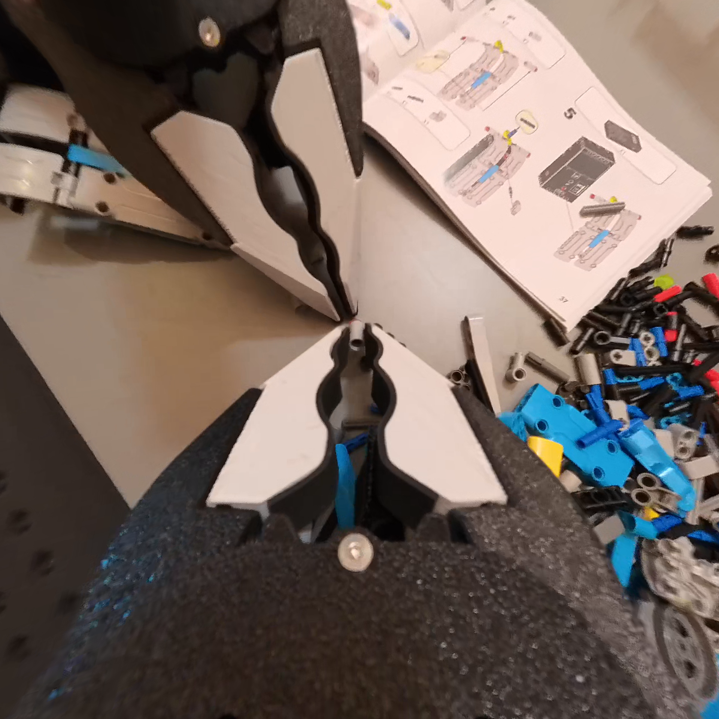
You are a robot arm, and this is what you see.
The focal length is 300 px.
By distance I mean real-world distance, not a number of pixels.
distance the point at (328,346) and the point at (663,162)
23.2 cm

distance the point at (663,440) and the point at (572,445)
4.7 cm

distance the point at (261,316) and the point at (658,541)
22.1 cm

Determine whether the point at (663,440) or the point at (663,162) is closer to the camera.
the point at (663,440)

